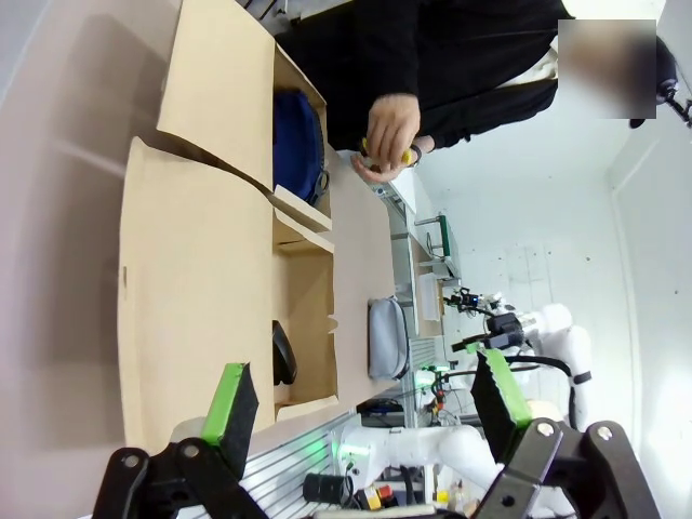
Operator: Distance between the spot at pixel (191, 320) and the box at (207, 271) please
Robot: 4.6 centimeters
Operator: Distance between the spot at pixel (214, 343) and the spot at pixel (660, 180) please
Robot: 328.6 centimeters
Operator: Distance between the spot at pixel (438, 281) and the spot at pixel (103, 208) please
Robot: 252.8 centimeters
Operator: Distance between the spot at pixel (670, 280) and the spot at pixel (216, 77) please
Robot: 318.1 centimeters
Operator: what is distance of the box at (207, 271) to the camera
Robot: 32.2 centimeters
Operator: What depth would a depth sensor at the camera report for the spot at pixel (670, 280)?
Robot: 221.3 centimeters
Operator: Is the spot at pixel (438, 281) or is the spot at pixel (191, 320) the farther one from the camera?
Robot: the spot at pixel (438, 281)
